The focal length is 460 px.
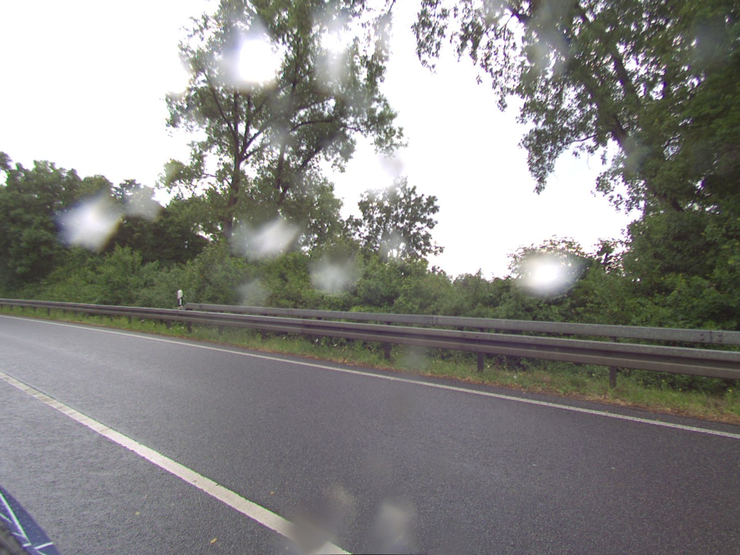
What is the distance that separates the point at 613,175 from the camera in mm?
13468

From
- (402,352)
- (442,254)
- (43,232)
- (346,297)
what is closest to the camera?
(402,352)

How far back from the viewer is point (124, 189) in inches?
1157

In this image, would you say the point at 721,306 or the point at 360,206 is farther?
the point at 360,206

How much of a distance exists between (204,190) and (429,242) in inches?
675

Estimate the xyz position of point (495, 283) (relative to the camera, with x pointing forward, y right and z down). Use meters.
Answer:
(11.13, 3.02, 0.14)

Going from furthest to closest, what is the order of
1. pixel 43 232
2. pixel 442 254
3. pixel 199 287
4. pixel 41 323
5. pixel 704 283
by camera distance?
pixel 442 254, pixel 43 232, pixel 41 323, pixel 199 287, pixel 704 283

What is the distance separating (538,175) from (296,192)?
19.2 metres

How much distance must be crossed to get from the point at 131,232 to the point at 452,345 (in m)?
25.7

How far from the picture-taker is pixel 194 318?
43.3 ft

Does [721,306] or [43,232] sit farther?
[43,232]

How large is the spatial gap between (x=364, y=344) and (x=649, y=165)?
932 centimetres

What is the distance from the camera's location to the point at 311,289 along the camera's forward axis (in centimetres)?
1319

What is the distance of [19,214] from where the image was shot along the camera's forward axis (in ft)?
103

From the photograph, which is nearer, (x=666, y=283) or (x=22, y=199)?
(x=666, y=283)

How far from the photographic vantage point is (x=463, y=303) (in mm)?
9245

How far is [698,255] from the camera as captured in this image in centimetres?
913

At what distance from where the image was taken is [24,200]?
1276 inches

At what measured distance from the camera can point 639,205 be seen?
15036 millimetres

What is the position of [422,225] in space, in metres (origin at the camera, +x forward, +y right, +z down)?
(40.94, 4.70, -4.49)

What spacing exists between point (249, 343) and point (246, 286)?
5014mm

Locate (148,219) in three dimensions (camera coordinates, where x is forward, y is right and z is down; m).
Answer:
(29.24, -14.00, -3.57)

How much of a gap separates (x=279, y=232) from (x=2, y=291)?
2182 centimetres
